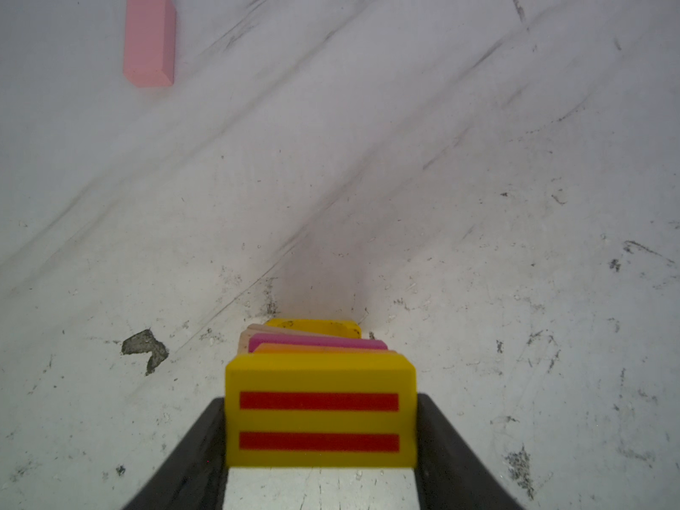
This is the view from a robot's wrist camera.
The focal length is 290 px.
(1) The striped block at (318, 409) — depth (meters)? Round it. Digits only.
Solution: 0.08
(2) Measure how far the pink block at (148, 68) and the striped block at (318, 409) are from each other. I need it in meters. Round it. Digits only.
Solution: 0.23
(3) From end to end, how long is the striped block at (318, 409) (meters)? Round it. Digits only.
Solution: 0.06
